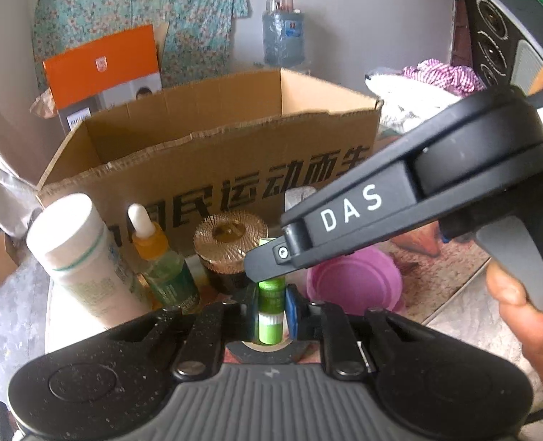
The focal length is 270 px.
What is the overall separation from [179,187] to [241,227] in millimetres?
60

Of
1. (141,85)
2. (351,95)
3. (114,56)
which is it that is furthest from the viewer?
(141,85)

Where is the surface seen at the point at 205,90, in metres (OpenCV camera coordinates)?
(-0.099, -0.197, 0.362)

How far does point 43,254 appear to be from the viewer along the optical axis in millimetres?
115

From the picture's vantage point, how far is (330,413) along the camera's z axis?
0.145ft

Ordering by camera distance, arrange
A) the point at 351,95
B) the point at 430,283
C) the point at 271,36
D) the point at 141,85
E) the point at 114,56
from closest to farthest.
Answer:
the point at 430,283 < the point at 351,95 < the point at 114,56 < the point at 141,85 < the point at 271,36

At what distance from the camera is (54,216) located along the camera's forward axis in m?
0.139

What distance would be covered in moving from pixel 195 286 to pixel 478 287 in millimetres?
281

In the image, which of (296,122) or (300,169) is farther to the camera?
(300,169)

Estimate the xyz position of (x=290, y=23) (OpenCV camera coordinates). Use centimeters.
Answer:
(11.3, -119.3, 129.4)

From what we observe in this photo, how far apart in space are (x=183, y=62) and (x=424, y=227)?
5.603ft

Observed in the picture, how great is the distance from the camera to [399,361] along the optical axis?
0.189 feet

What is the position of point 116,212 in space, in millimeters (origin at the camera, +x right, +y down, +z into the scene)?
(-122, -7, 185)

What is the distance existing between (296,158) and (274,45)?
62.17 inches

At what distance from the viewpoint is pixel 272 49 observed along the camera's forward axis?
1450 millimetres

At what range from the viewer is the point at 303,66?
1.535 metres

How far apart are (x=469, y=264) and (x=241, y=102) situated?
0.390m

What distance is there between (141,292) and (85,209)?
0.088m

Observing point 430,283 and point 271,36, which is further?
point 271,36

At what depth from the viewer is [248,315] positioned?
0.100 metres

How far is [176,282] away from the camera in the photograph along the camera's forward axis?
182mm

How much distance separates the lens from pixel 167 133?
376mm

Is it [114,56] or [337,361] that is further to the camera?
[114,56]
